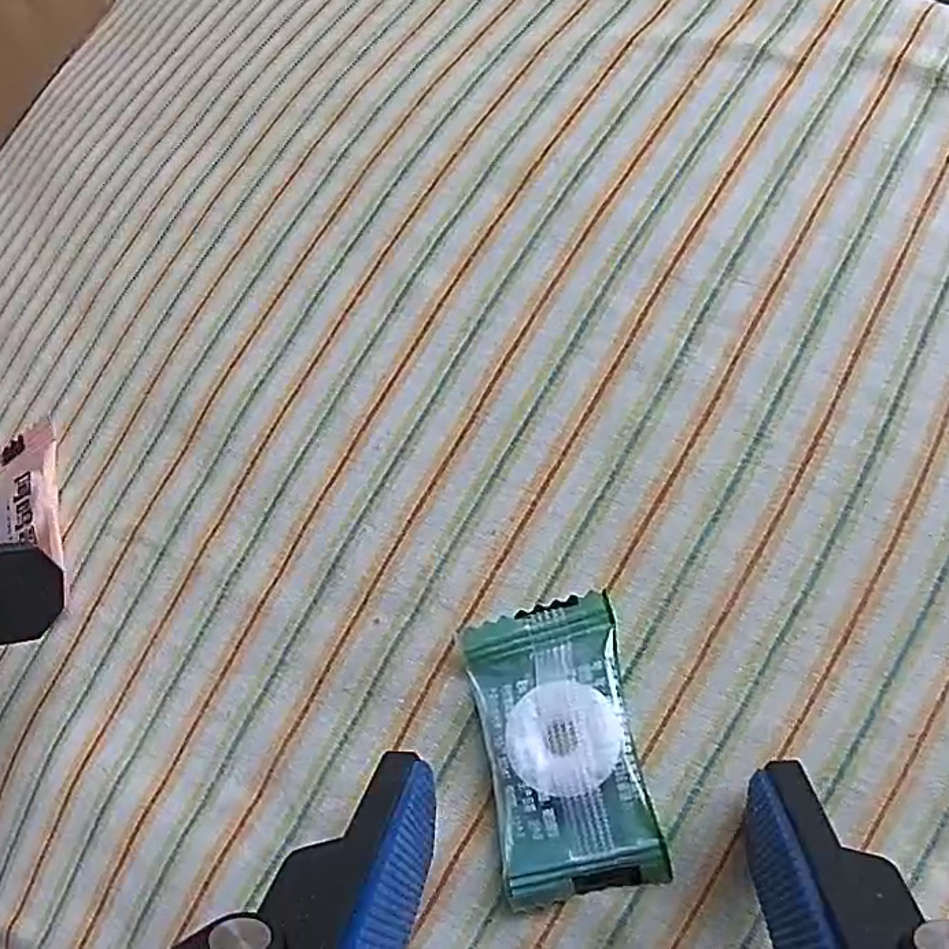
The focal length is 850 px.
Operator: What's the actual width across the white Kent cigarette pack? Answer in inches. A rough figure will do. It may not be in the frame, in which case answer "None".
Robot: None
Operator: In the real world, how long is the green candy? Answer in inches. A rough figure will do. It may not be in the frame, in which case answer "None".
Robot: Somewhere around 2 inches.
